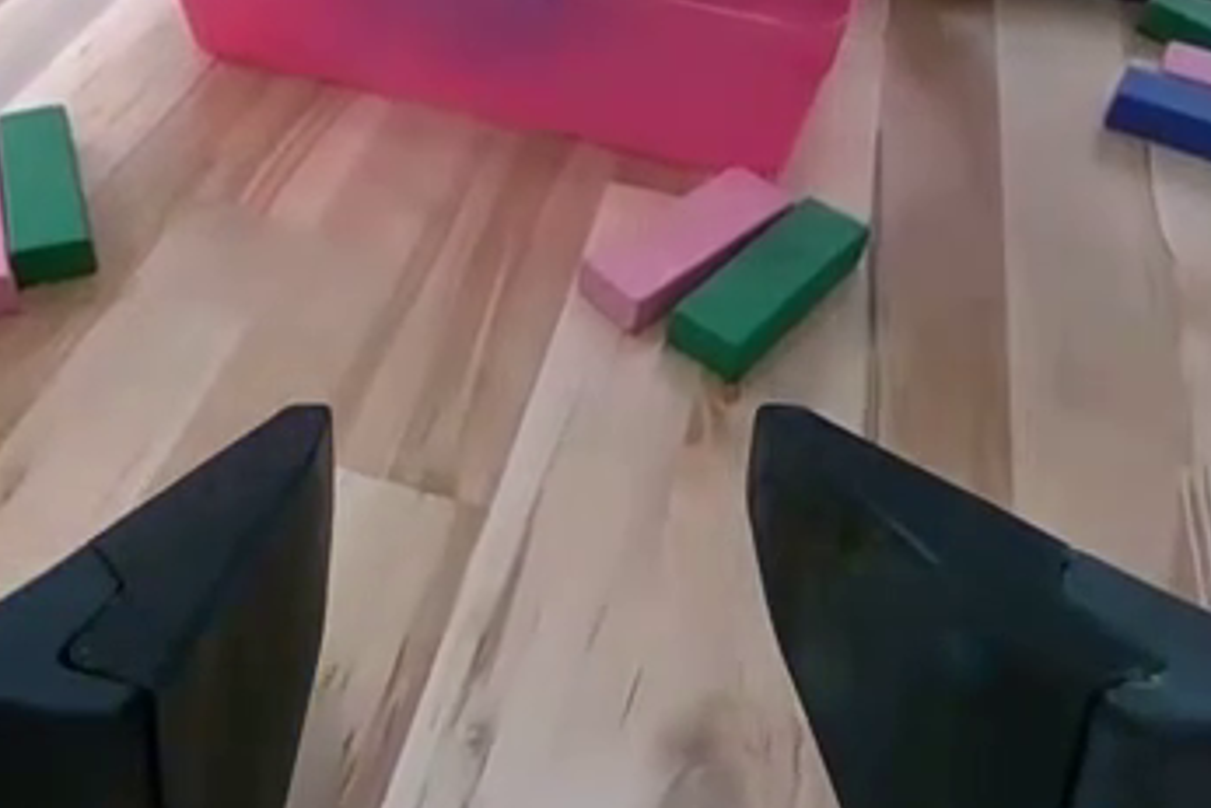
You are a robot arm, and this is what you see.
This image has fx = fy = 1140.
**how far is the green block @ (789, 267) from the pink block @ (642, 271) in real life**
approximately 4.5 cm

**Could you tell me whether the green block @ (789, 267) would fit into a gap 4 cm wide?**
yes

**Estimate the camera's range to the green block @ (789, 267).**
approximately 34.9 cm

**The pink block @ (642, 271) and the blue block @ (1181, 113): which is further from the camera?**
the blue block

